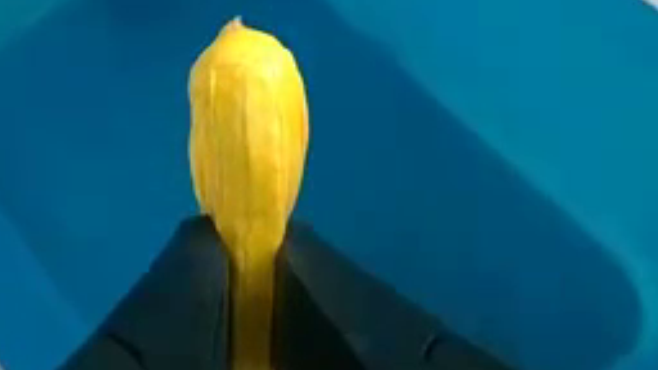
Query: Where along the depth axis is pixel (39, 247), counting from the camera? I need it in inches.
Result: 8.1 inches.
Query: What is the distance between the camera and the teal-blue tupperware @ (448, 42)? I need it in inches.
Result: 8.3 inches.
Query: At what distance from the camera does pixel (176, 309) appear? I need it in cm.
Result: 7.9 centimetres.
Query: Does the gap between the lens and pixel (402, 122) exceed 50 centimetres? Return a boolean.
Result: False
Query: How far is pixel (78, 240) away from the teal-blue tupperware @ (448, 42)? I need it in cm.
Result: 10.4 centimetres.
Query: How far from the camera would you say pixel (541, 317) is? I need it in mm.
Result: 204 millimetres.
